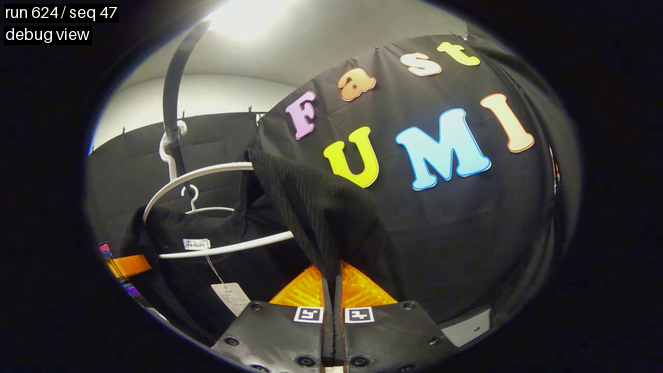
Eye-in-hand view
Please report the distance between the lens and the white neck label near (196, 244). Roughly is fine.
137mm
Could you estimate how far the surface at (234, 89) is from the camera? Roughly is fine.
1914mm
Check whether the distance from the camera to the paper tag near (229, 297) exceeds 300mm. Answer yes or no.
No
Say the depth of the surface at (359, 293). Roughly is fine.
84mm
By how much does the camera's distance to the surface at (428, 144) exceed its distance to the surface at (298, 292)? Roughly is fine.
488mm
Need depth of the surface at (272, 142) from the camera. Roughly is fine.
1135mm
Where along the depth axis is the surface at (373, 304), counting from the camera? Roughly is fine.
70mm
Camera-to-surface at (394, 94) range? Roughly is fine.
627mm
